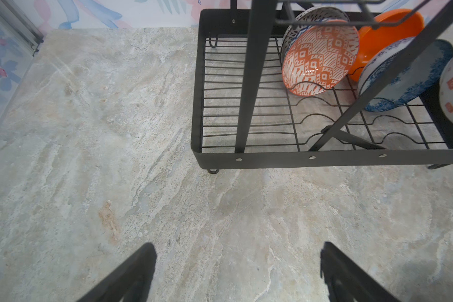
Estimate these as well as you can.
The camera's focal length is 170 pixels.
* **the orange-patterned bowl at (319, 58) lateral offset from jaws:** 14.8 centimetres right.
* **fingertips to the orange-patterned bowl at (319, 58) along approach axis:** 28.7 centimetres.
